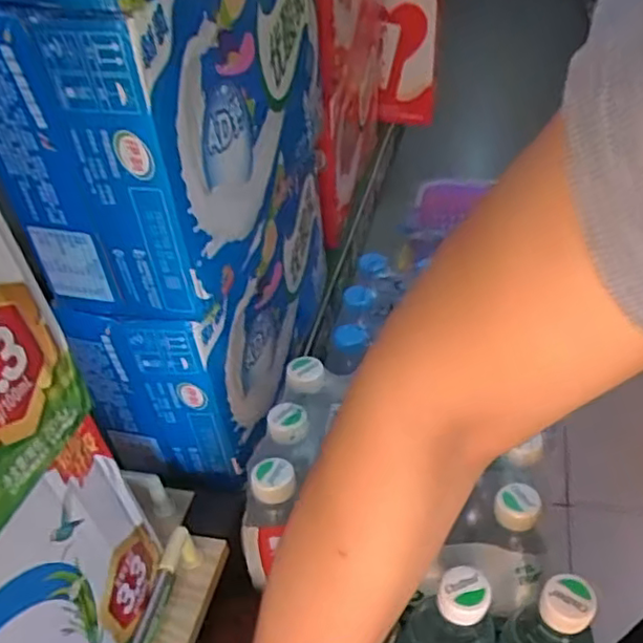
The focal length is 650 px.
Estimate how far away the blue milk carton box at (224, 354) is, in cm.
62.9
